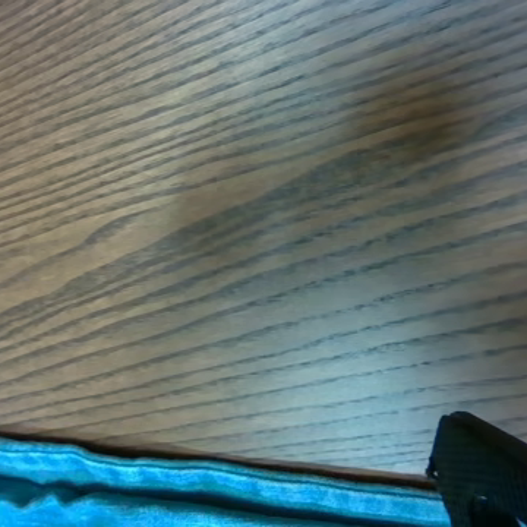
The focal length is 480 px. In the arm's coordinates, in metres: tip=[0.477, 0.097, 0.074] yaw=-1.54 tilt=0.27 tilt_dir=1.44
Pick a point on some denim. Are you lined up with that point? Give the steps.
Denim: at (62, 485)
Where the gripper would land: (274, 278)
Gap right in the image ≈ -0.097 m
Gap up in the image ≈ -0.120 m
Image right, in the arm's axes = (cos(yaw), sin(yaw)) = (cos(-1.54), sin(-1.54)) = (0.031, -1.000)
Image up, in the arm's axes = (-sin(yaw), cos(yaw)) = (1.000, 0.031)
Move = gap right · image right + gap up · image up = -0.097 · (0.031, -1.000) + (-0.120) · (1.000, 0.031) = (-0.123, 0.093) m
Goal = tip + move = (0.477, 0.097) + (-0.123, 0.093) = (0.354, 0.190) m
Distance to move = √((-0.123)² + 0.093²) = 0.154 m
Lined up (within 0.02 m)? 0.154 ≥ 0.02, so no
